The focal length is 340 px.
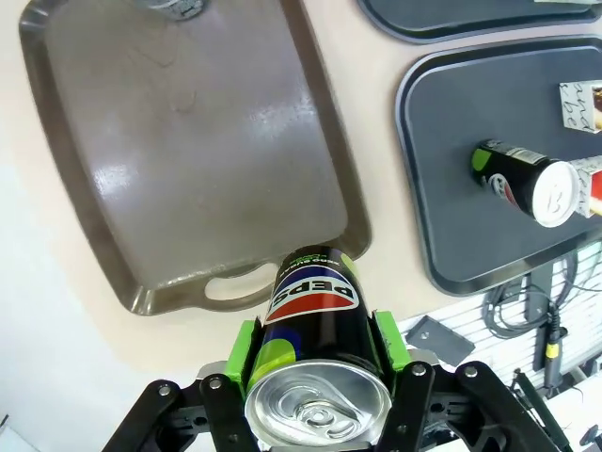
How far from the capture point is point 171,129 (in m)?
0.295

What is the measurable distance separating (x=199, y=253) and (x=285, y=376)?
0.274m

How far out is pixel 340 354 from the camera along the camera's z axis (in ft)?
0.336

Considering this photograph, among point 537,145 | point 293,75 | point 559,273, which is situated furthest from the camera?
point 559,273

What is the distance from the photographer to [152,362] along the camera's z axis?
0.417 meters

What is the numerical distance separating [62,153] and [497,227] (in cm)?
48.4

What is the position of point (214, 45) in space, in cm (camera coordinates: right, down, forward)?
(-8.4, -17.9, 26.4)

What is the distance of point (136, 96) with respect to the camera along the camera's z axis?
279mm

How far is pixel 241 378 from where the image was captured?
0.104 meters

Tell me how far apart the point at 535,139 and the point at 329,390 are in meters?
0.358

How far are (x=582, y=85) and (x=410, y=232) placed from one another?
25.9 centimetres

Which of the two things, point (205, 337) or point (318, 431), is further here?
point (205, 337)

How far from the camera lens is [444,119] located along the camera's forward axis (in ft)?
0.978

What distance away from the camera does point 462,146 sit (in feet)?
1.015

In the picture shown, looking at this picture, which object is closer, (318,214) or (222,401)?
(222,401)

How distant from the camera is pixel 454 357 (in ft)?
1.996

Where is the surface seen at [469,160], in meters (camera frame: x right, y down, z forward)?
(0.167, -0.085, 0.315)

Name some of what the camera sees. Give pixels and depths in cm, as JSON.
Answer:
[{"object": "can", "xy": [315, 301], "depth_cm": 13.0}]
